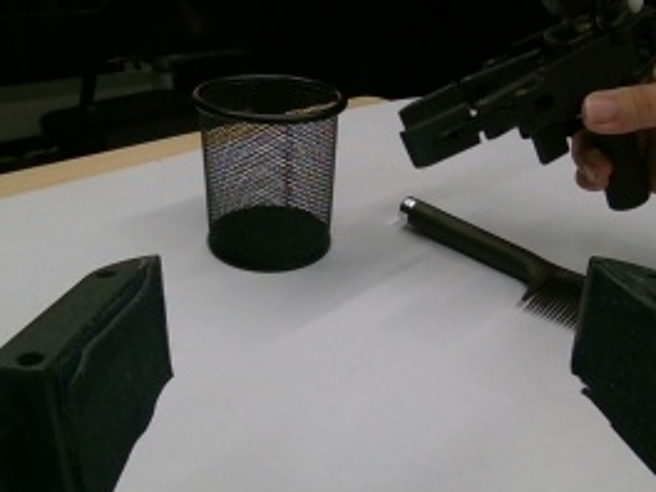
Prompt: Moving leftward in the image from the cup @ (269, 165), is the gripper heading away from or toward the comb @ (488, 252)?
A. away from B. toward
Response: A.

Prompt: If a tool must reach the comb @ (488, 252) from the side not facing the cup @ (269, 165), is that left or right, from the camera's view?
A. right B. left
Response: A.

